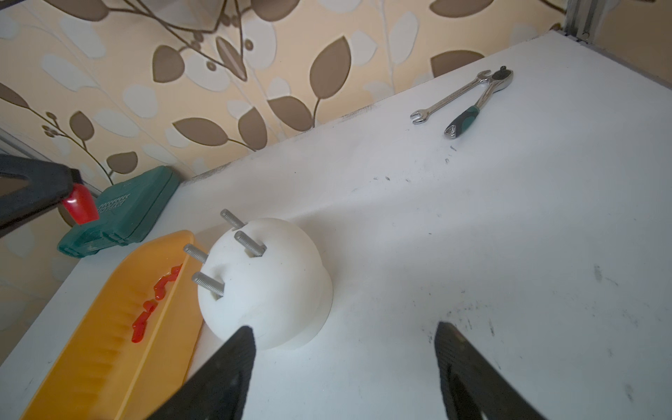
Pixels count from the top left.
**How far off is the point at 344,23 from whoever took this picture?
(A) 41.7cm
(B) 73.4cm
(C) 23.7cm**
(A) 41.7cm

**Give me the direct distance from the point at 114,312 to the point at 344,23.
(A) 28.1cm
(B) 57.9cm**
(B) 57.9cm

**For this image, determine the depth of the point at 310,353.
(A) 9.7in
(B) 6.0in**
(A) 9.7in

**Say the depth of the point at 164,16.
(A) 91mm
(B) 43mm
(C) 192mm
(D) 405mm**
(D) 405mm

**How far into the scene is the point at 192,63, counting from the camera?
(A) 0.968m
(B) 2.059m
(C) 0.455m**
(C) 0.455m

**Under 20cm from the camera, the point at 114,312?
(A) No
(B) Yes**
(A) No

